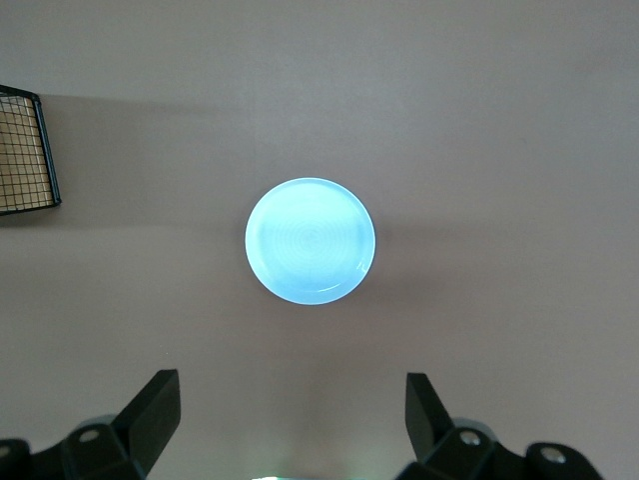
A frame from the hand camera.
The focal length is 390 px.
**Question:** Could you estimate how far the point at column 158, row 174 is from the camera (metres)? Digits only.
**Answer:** 0.558

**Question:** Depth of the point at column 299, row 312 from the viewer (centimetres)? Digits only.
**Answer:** 59.6

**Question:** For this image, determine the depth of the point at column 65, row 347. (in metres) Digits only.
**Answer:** 0.624

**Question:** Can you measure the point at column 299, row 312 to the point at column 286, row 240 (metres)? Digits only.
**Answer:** 0.115

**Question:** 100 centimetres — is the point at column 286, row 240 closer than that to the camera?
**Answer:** yep

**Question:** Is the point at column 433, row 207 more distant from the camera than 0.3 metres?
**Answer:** yep

